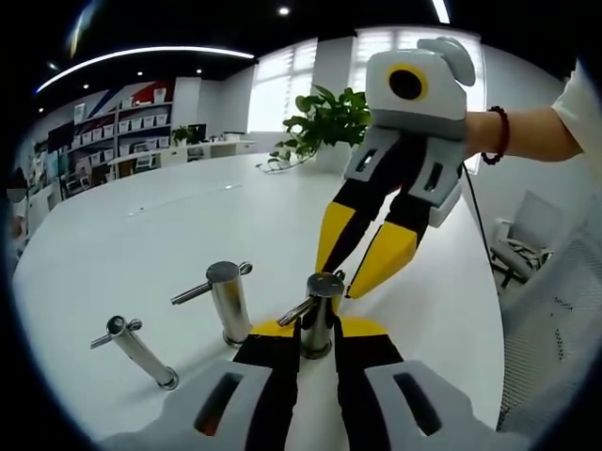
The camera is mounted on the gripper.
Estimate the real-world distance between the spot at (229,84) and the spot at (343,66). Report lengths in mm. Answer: Estimated: 3536mm.
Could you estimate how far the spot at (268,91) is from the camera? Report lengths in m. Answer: The camera is 3.223m from the spot at (268,91).
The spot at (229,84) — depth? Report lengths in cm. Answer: It's 387.0cm away.
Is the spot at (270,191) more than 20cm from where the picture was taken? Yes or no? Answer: yes
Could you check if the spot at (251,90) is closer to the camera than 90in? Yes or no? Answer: no
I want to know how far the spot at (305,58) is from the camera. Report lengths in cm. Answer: Looks like 250.3cm.
